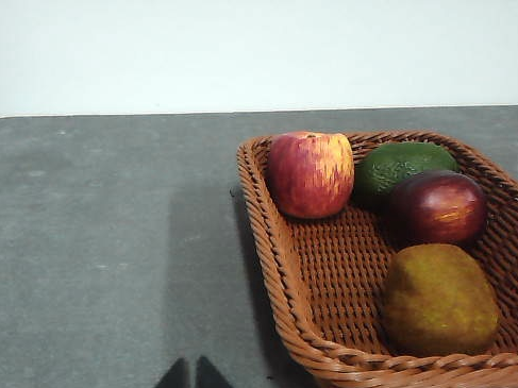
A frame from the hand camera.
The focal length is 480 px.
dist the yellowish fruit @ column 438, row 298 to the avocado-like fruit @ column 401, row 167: 16.6 cm
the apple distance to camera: 37.0 cm
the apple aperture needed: 6.8 cm
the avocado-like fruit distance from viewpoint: 38.4 cm
